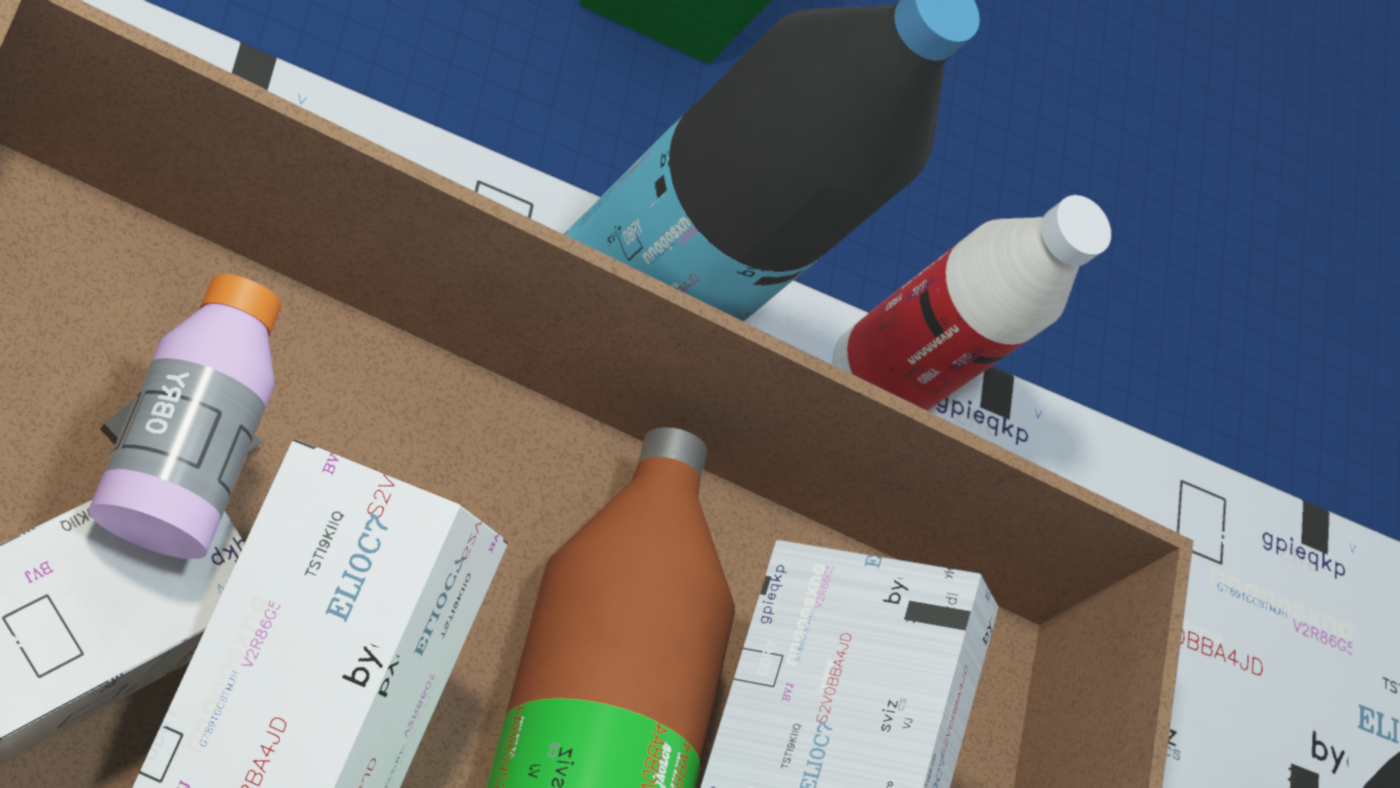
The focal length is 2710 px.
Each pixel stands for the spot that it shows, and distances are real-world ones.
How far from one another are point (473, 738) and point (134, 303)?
24.5 centimetres

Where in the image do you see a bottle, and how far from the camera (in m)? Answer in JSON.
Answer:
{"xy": [192, 423], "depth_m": 1.048}

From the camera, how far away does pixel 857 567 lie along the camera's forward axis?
1174mm

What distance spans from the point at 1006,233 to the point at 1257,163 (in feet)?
5.82

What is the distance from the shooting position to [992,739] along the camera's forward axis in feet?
4.38

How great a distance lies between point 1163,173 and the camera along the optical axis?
2.90 metres

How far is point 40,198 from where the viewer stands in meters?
1.20

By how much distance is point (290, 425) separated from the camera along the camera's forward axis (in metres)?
1.22

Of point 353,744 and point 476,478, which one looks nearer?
point 353,744

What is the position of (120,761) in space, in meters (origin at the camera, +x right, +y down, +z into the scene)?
(-0.239, 0.152, 1.118)

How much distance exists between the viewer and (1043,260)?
126.2 centimetres

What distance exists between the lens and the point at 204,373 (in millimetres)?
1056

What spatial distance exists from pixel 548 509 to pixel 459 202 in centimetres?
17.1

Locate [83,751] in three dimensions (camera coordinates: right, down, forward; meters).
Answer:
(-0.253, 0.147, 1.112)

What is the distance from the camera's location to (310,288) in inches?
49.20

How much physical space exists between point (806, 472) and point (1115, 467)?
0.23 m

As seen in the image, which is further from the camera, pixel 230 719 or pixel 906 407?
pixel 906 407

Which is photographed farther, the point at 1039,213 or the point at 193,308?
the point at 1039,213
